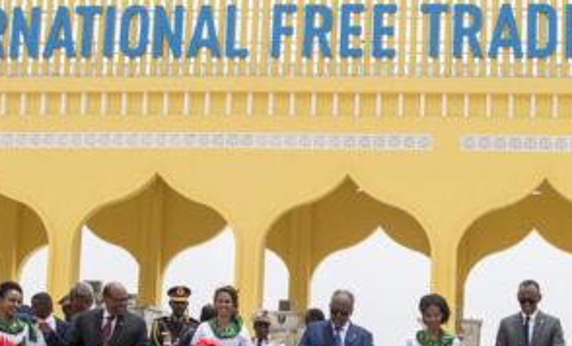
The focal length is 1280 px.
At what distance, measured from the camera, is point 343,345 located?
9019 millimetres

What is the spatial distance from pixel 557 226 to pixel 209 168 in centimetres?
796

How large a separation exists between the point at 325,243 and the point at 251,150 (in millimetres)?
5295

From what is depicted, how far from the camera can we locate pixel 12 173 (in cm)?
2239

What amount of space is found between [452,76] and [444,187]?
1868 mm

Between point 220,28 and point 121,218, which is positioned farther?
point 121,218

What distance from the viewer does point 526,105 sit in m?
21.5

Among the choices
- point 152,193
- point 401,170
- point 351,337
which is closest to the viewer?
point 351,337

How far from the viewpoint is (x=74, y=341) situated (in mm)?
9527

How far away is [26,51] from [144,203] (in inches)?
193

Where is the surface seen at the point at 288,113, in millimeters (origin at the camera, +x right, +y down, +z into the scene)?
(49, -1003, 21849)

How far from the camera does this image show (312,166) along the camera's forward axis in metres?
21.6

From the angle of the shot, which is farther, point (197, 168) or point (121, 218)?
point (121, 218)

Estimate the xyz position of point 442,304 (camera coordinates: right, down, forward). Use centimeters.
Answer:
(108, 91, 885)

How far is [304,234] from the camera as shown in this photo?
85.9 ft

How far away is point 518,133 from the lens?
21400 mm

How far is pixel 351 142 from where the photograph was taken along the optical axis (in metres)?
21.6

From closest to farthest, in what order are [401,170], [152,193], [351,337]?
[351,337], [401,170], [152,193]

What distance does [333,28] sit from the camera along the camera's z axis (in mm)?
22101

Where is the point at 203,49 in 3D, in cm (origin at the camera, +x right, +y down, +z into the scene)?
(-143, -212, 2223)

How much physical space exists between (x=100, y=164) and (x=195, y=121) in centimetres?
182

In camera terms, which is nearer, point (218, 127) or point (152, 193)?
point (218, 127)

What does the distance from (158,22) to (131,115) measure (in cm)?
172
